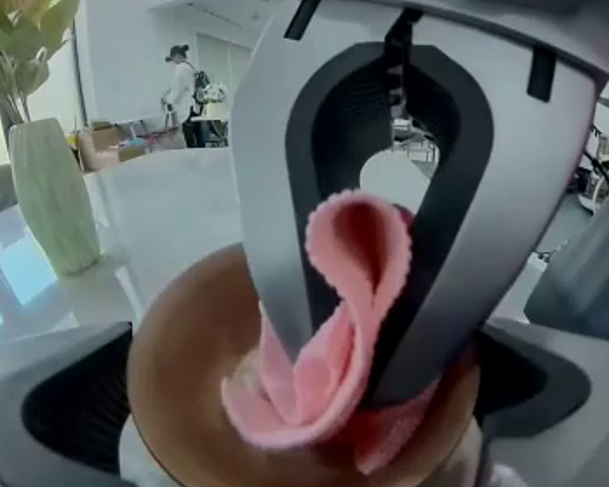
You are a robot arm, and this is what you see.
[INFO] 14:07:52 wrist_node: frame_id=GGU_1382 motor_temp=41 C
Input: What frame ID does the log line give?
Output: The log line gives the frame ID as GGU_1382.
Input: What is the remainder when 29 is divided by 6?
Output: 5
Input: the vase located at <58, 195> vs the spot at pixel <218, 100>, which is further away
Output: The spot at pixel <218, 100>
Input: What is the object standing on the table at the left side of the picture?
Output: A pale green vase with leaves
Input: depth of the spot at pixel <143, 280>
Output: 0.20m
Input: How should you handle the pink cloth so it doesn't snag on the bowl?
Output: Keep a firm grip on the fabric and move it slowly, clear of the bowl's rim.
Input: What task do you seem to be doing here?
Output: You seem to be using a gripper to wipe a brown bowl with a cloth, or to move the cloth into or out of it.
